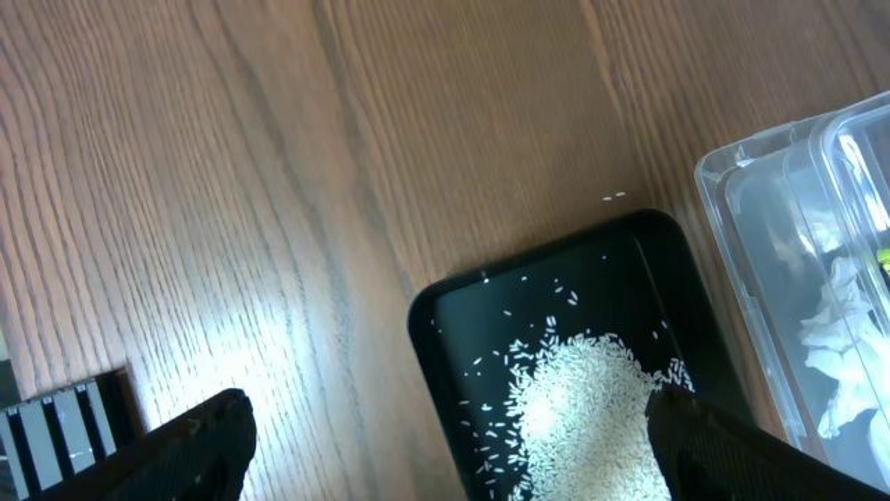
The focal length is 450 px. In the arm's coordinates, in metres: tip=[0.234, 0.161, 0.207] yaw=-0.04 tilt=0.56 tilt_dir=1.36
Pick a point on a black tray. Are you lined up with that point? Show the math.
Black tray: pixel (626, 265)
Where the gripper would land: (412, 330)
Error right in the picture ≈ 0.152 m
Error up in the picture ≈ 0.047 m
Picture right, in the arm's axes = (cos(yaw), sin(yaw)) = (cos(-0.04), sin(-0.04)) = (0.999, -0.040)
Picture up, in the arm's axes = (-sin(yaw), cos(yaw)) = (0.040, 0.999)
Move = error right × picture right + error up × picture up = 0.152 × (0.999, -0.040) + 0.047 × (0.040, 0.999) = (0.154, 0.041) m
New position = tip + move = (0.234, 0.161) + (0.154, 0.041) = (0.388, 0.202) m
Length of the move = √(0.154² + 0.041²) = 0.159 m
Lined up (within 0.02 m)? 0.159 ≥ 0.02, so no
